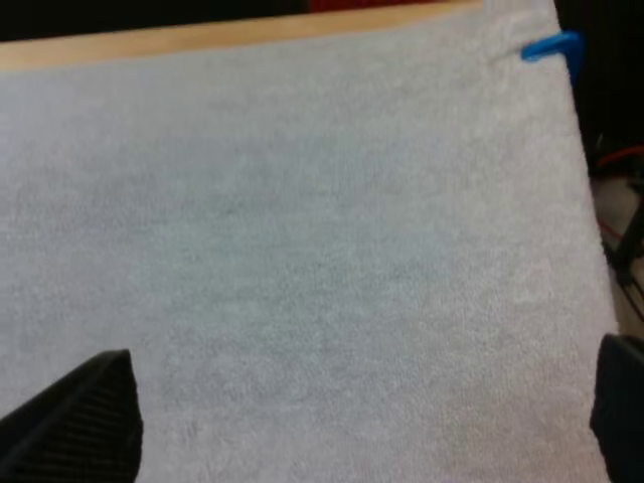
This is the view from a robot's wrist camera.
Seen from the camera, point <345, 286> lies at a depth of 48.1 cm.
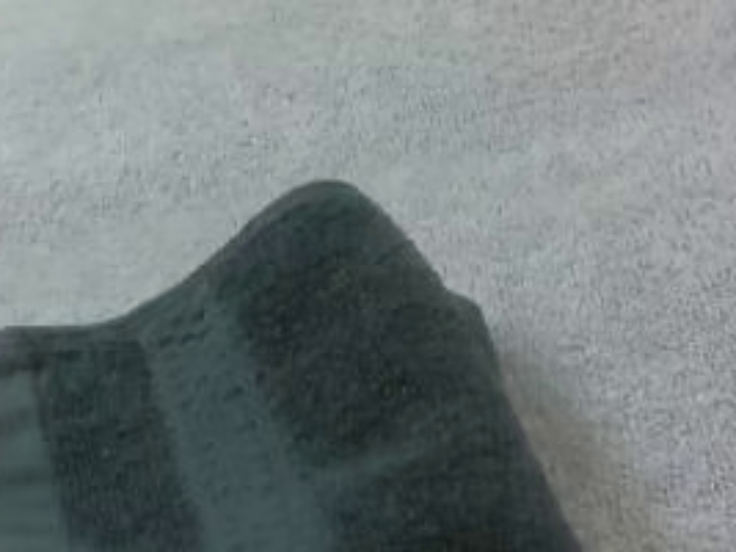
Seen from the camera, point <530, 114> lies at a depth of 47.1 cm.
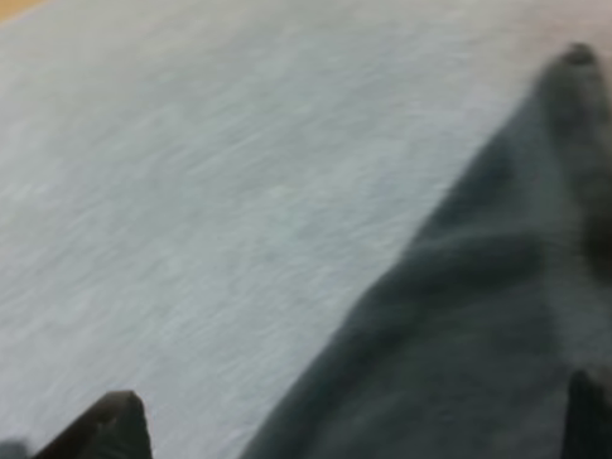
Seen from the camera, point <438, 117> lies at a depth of 47.7 cm.
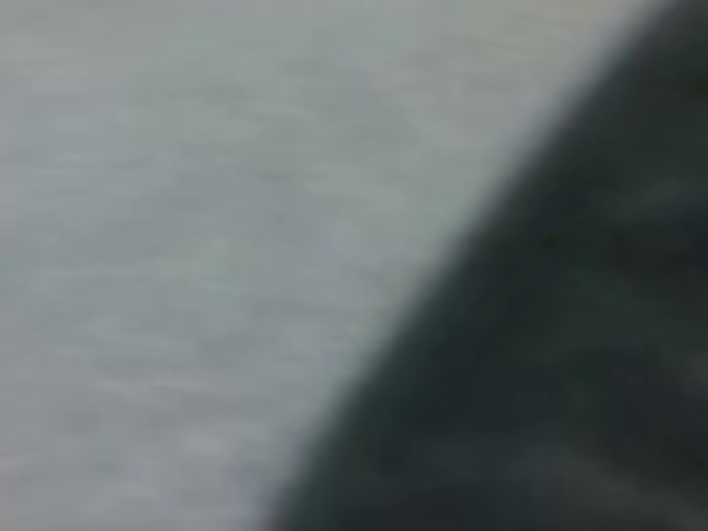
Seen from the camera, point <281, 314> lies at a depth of 35.0 cm.
